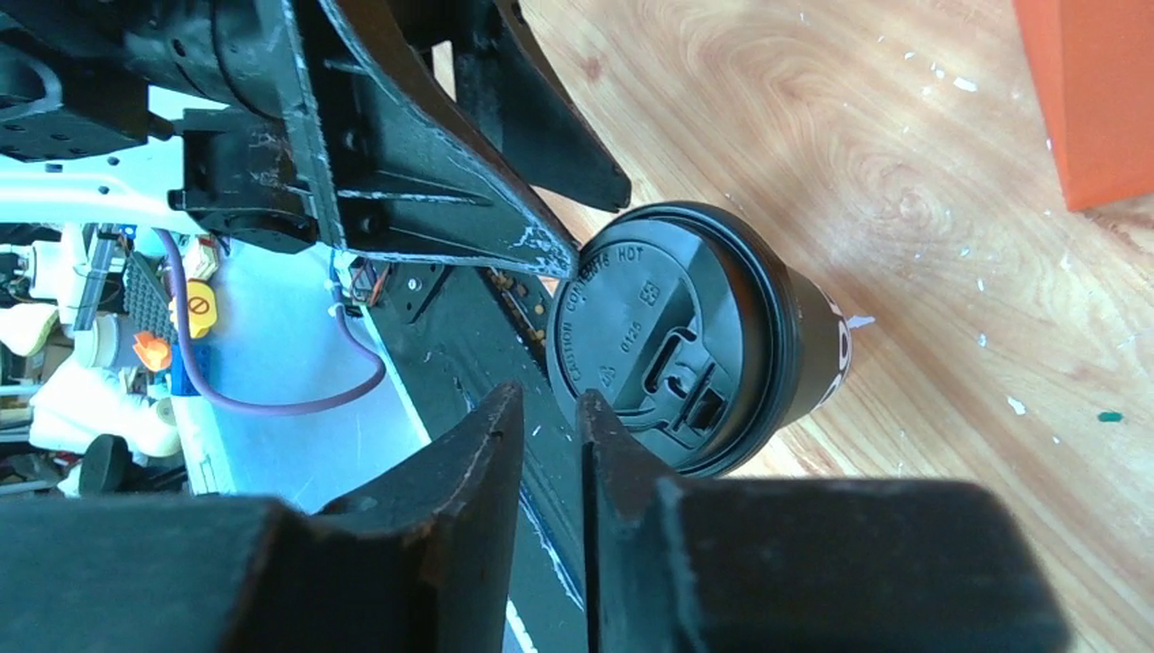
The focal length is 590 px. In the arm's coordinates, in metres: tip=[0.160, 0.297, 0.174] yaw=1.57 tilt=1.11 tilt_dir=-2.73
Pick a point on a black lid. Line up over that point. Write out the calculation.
Black lid: at (671, 332)
Spot straight below the gripper: (639, 389)
Error right in the image: about 0.013 m
Error up in the image: about 0.017 m
Image right, in the arm's axes = (cos(yaw), sin(yaw)) = (cos(1.57), sin(1.57)) = (0.001, 1.000)
Image up, in the arm's axes = (-sin(yaw), cos(yaw)) = (-1.000, 0.001)
Move = error right * image right + error up * image up = 0.013 * (0.001, 1.000) + 0.017 * (-1.000, 0.001) = (-0.017, 0.013) m
Goal = tip + move = (0.160, 0.297) + (-0.017, 0.013) = (0.143, 0.310) m
Distance to move = sqrt((-0.017)^2 + 0.013^2) = 0.021 m
Already lined up (within 0.02 m)? 0.021 >= 0.02, so no
